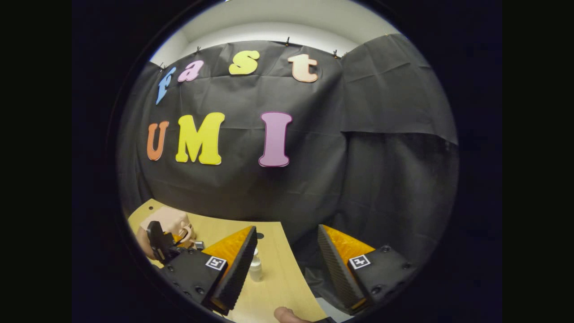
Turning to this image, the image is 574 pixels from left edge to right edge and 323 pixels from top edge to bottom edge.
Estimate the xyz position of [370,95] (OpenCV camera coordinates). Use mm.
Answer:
(487, -463, 633)

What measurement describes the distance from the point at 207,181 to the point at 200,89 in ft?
2.189

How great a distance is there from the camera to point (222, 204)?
2.470 ft

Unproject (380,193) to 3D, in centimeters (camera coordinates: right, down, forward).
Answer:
(49.9, 17.8, 62.5)

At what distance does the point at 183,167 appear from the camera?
683mm

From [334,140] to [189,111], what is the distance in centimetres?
94.3

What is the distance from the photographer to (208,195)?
726mm

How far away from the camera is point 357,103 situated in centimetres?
73.4

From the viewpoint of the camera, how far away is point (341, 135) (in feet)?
2.834

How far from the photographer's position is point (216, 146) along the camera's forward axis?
2.303 ft

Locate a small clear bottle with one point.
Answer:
[255,265]

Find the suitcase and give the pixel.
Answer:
(168,222)

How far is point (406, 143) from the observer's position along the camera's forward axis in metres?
0.490

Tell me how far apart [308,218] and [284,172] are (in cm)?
40.0

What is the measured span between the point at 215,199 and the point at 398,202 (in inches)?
39.51

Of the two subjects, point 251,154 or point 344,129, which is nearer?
point 251,154

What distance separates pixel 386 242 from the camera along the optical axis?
51.1 centimetres

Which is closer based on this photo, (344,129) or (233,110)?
(233,110)
